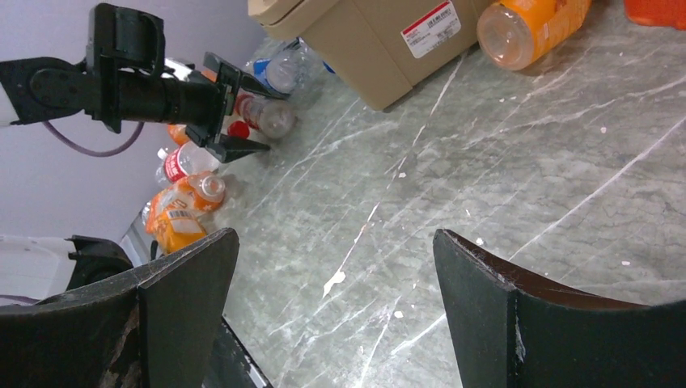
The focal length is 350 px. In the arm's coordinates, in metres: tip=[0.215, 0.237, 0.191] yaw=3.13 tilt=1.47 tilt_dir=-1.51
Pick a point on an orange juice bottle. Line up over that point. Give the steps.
Orange juice bottle: at (522, 26)
Spot straight below the gripper: (475, 320)
Error right in the image ≈ 0.104 m
Error up in the image ≈ 0.205 m
Image right, in the arm's axes = (cos(yaw), sin(yaw)) = (cos(3.13), sin(3.13)) = (-1.000, 0.012)
Image up, in the arm's axes = (-sin(yaw), cos(yaw)) = (-0.012, -1.000)
Move = error right × image right + error up × image up = 0.104 × (-1.000, 0.012) + 0.205 × (-0.012, -1.000) = (-0.106, -0.204) m
New position = tip + move = (0.215, 0.237) + (-0.106, -0.204) = (0.109, 0.033) m
Length of the move = √((-0.106)² + (-0.204)²) = 0.230 m
Lined up before moving (within 0.02 m)? 0.230 ≥ 0.02, so no
